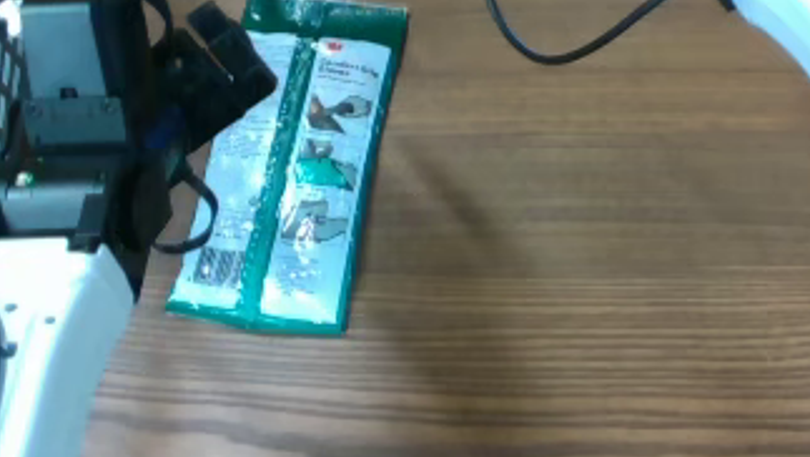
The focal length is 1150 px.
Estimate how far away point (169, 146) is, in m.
0.641
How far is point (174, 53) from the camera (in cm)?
69.2
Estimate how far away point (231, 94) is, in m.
0.706
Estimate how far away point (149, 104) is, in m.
0.650
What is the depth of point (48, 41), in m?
0.562
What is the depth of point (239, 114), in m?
0.709
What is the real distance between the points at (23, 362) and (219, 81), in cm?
26.4
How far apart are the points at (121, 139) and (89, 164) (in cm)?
4.0
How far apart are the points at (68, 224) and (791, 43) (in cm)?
37.4
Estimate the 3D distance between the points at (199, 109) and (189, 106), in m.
0.008
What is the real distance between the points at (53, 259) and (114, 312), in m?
0.040
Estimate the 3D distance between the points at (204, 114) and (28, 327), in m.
0.245
